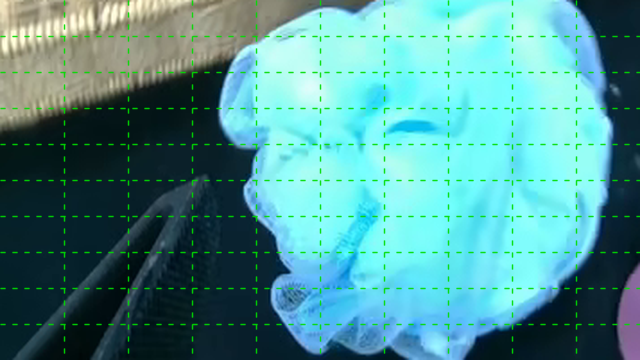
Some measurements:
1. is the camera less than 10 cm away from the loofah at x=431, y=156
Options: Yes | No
No
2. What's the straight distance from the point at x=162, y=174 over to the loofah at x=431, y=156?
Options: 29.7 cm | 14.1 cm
14.1 cm
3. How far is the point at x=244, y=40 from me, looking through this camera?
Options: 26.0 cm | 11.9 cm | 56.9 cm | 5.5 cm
26.0 cm
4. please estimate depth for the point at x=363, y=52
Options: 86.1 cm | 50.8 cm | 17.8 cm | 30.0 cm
17.8 cm
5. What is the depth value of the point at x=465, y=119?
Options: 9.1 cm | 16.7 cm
16.7 cm
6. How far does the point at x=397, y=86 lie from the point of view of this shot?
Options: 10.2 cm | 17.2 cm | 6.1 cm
17.2 cm
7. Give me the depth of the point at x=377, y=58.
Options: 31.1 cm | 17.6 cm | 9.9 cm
17.6 cm
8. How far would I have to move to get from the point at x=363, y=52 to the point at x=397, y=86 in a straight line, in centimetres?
1.6 cm
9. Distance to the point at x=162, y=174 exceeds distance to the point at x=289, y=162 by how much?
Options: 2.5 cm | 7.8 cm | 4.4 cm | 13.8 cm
7.8 cm
